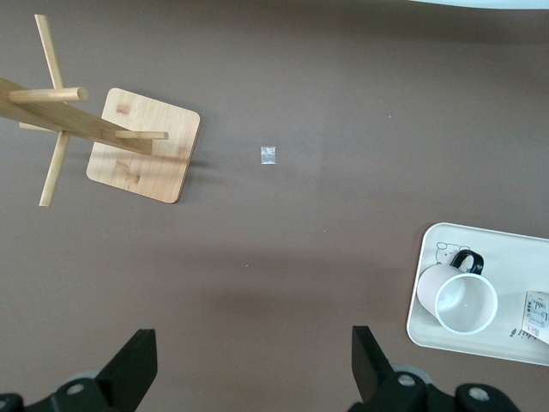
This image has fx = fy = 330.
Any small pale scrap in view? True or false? True.
